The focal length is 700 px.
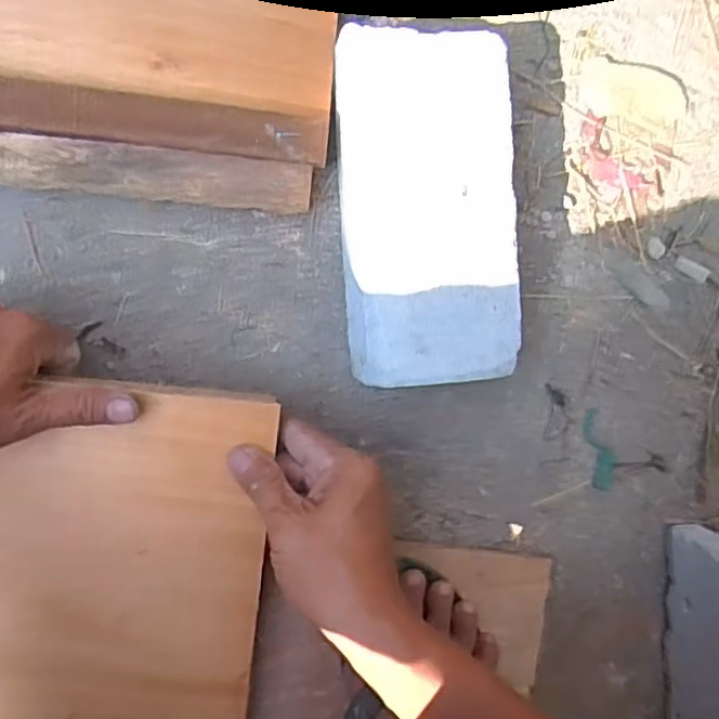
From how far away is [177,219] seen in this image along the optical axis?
0.46m

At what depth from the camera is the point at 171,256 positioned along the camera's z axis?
461 mm

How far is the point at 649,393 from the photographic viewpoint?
0.52 m

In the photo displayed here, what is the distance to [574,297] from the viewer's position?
505 millimetres

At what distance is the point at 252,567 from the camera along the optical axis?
1.405ft

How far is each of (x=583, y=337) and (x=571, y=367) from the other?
23 mm

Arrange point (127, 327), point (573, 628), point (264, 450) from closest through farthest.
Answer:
1. point (264, 450)
2. point (127, 327)
3. point (573, 628)

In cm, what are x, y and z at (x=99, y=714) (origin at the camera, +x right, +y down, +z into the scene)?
(-16.3, 22.3, 44.1)

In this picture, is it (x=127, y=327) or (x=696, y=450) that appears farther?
(x=696, y=450)

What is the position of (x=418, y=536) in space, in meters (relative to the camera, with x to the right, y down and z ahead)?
(0.042, 0.126, 0.502)

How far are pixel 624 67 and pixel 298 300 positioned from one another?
28.0cm

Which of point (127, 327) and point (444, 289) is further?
point (127, 327)

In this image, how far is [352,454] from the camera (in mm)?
402

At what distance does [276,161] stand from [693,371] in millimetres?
337

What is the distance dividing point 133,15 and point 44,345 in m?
0.21

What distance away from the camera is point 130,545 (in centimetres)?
41.8

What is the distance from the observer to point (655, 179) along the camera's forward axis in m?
0.51

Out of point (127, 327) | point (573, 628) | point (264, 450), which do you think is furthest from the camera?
point (573, 628)

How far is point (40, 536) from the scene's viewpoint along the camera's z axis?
1.351 feet

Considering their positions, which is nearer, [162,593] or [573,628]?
[162,593]

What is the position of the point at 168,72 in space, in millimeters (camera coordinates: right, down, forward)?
(-118, -177, 434)

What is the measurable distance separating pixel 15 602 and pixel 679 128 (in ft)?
1.78

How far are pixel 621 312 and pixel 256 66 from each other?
11.94 inches
